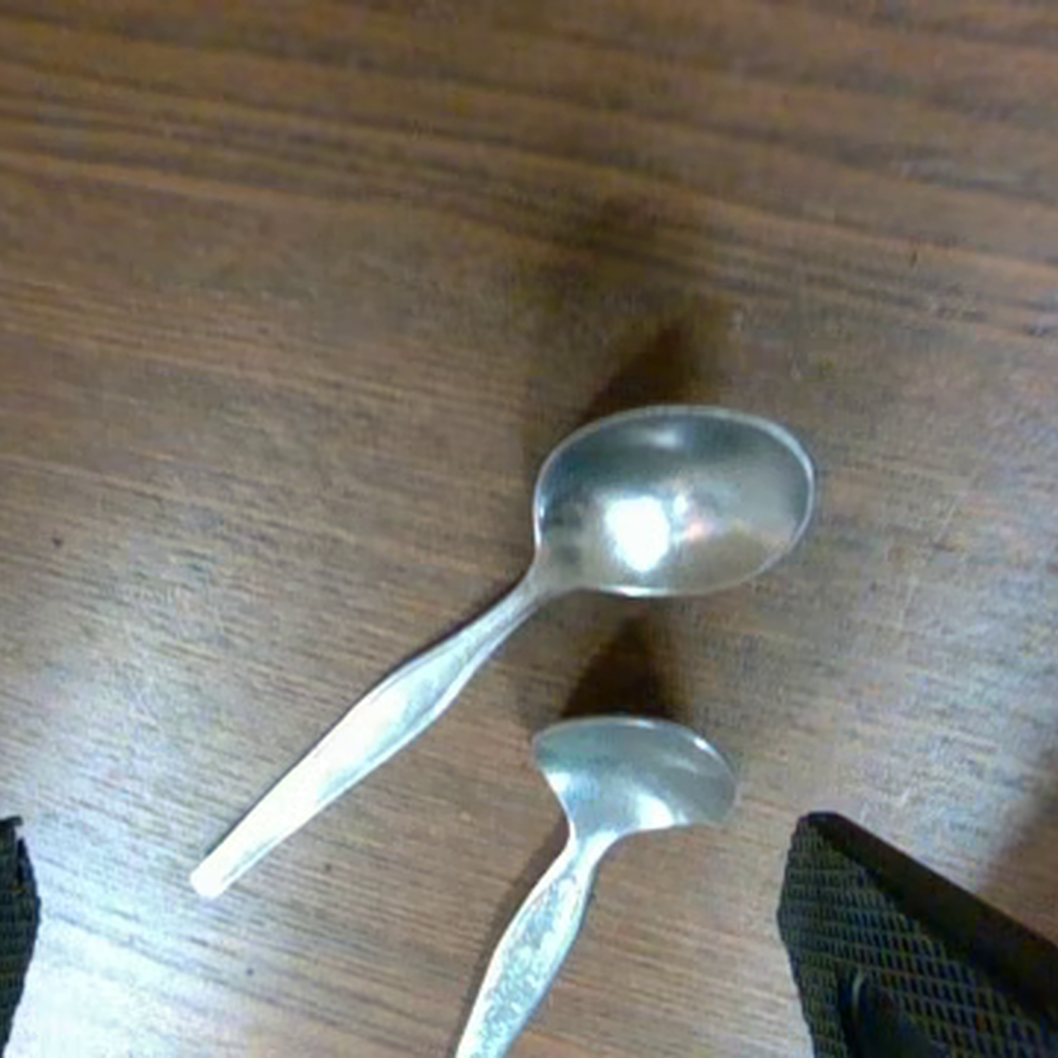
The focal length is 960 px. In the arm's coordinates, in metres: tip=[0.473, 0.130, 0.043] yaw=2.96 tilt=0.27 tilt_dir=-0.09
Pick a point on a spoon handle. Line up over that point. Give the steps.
Spoon handle: pixel (401, 706)
Where the gripper would land: (503, 610)
Offset right in the image ≈ -0.015 m
Offset up in the image ≈ -0.021 m
Image right, in the arm's axes = (cos(yaw), sin(yaw)) = (cos(2.96), sin(2.96)) = (-0.984, 0.181)
Image up, in the arm's axes = (-sin(yaw), cos(yaw)) = (-0.181, -0.984)
Move = offset right * image right + offset up * image up = -0.015 * (-0.984, 0.181) + (-0.021) * (-0.181, -0.984) = (0.019, 0.018) m
New position = tip + move = (0.473, 0.130) + (0.019, 0.018) = (0.492, 0.148) m
Length of the move = sqrt(0.019^2 + 0.018^2) = 0.026 m
Lined up before moving (within 0.02 m)? 0.026 >= 0.02, so no
